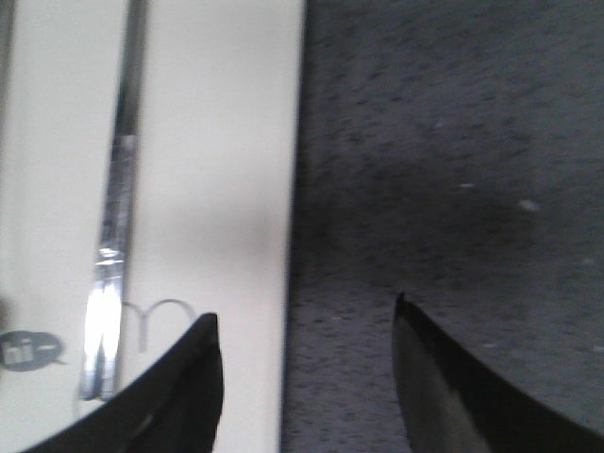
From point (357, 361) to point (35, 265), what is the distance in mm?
149

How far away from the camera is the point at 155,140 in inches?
7.98

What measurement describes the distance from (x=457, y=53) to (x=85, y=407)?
0.748 feet

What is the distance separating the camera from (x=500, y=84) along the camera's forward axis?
20.9 centimetres

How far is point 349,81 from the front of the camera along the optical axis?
206mm

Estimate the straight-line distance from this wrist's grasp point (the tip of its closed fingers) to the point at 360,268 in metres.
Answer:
0.099

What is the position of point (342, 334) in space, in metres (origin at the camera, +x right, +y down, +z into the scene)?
(0.020, 0.054, 0.213)

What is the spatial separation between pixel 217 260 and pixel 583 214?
0.549 feet

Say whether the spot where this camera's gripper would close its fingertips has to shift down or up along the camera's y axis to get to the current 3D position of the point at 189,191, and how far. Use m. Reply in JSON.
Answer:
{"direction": "up", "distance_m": 0.043}

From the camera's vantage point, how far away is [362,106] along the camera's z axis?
20.7cm

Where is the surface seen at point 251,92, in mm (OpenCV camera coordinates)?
(-21, -54, 202)

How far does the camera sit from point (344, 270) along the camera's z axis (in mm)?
211

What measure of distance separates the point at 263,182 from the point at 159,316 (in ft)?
0.247

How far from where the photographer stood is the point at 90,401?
209 mm

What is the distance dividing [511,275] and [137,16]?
7.87 inches

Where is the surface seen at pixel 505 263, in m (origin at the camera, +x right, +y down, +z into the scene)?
(0.094, 0.022, 0.214)

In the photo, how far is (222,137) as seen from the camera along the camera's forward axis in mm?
203

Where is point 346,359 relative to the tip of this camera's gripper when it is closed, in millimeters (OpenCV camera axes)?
(19, 34, 97)

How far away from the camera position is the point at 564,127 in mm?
211

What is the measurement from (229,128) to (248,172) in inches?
0.81

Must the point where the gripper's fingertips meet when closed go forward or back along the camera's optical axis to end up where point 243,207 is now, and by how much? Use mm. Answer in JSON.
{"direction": "forward", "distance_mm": 89}

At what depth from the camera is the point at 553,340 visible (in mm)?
217
